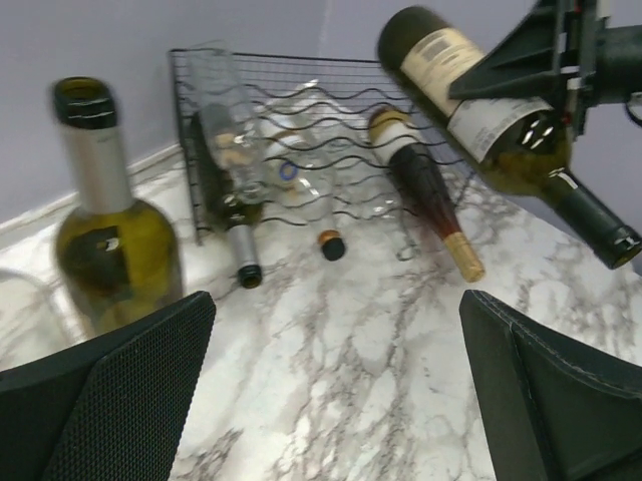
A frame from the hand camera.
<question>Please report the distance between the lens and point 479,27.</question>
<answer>65.4 centimeters.</answer>
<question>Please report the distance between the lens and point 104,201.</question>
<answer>24.9 centimeters.</answer>
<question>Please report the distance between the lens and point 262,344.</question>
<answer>46.1 centimeters.</answer>
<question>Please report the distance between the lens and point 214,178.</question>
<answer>51.5 centimeters.</answer>
